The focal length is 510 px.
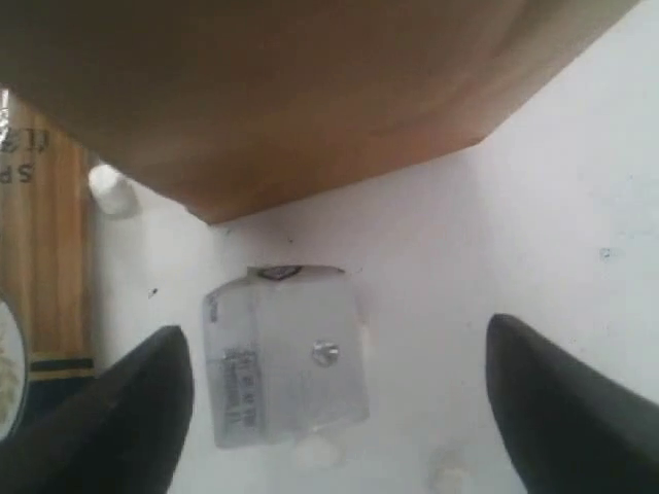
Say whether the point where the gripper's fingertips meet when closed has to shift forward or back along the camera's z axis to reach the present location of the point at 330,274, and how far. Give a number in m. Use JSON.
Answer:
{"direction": "forward", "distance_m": 0.027}

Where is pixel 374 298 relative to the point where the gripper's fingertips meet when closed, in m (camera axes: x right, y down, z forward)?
(0.021, 0.002, 0.130)

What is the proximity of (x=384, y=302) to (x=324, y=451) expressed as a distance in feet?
0.24

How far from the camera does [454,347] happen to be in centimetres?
25.3

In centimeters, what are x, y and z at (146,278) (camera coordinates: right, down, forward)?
(-8.5, 2.4, 23.7)

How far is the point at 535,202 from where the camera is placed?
27.0 centimetres

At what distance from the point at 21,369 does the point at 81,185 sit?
3.10 inches

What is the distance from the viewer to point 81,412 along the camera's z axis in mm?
82

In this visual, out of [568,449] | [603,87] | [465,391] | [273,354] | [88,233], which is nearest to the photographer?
[568,449]

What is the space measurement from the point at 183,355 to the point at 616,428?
0.08 metres

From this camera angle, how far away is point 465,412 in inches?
9.80

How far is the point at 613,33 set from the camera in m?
0.29

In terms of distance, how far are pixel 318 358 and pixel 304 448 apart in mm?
114

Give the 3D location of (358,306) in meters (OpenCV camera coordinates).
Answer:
(0.015, 0.039, 0.249)

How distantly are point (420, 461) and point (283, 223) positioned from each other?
131mm

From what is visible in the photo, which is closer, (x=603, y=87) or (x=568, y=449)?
(x=568, y=449)

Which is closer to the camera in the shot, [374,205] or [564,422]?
[564,422]

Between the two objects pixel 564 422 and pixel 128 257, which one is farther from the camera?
pixel 128 257

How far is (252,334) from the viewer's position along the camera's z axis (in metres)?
0.14

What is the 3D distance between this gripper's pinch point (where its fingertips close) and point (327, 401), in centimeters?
2.6

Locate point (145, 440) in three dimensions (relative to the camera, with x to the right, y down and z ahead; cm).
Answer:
(-3.3, 3.9, 9.4)

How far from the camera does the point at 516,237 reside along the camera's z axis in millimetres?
266

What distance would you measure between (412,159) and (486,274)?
7.3 cm

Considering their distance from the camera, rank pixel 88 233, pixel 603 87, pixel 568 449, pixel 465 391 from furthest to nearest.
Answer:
pixel 603 87 > pixel 465 391 > pixel 88 233 > pixel 568 449

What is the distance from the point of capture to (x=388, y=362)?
0.810 feet

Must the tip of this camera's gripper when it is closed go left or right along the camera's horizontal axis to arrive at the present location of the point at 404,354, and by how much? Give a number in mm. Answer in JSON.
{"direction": "right", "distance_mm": 35}

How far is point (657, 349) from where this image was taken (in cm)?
26.8
